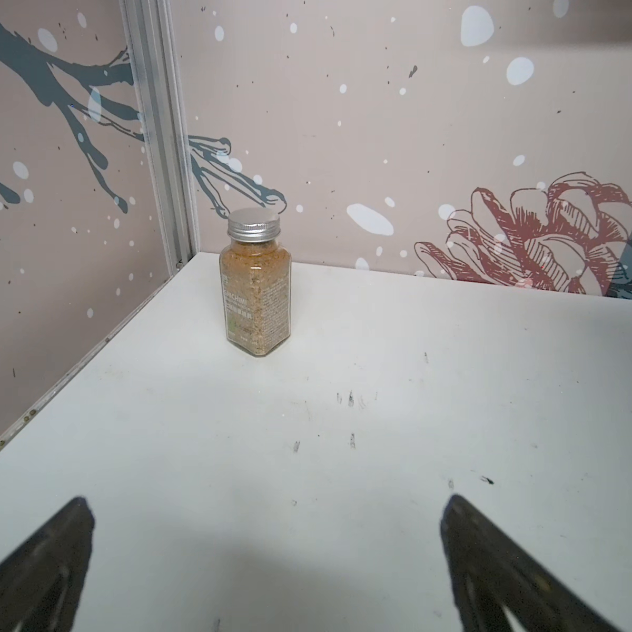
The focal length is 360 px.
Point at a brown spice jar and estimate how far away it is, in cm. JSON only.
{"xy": [253, 262], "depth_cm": 28.4}
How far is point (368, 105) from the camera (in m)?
0.412
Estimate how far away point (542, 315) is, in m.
0.366
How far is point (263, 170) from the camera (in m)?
0.481
